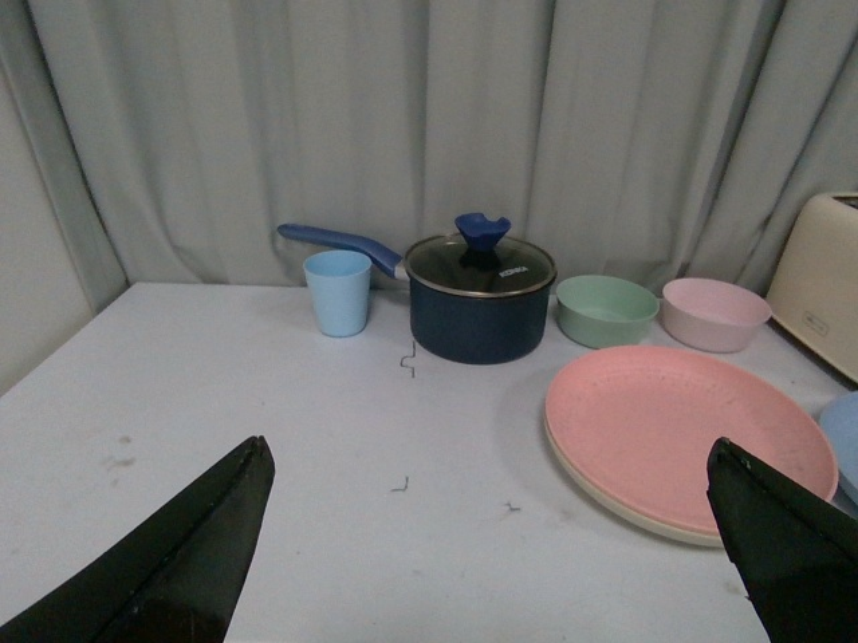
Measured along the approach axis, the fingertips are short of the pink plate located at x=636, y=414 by 315 mm.
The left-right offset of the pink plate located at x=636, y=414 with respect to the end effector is 186 mm right.
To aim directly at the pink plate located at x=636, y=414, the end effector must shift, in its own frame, down.
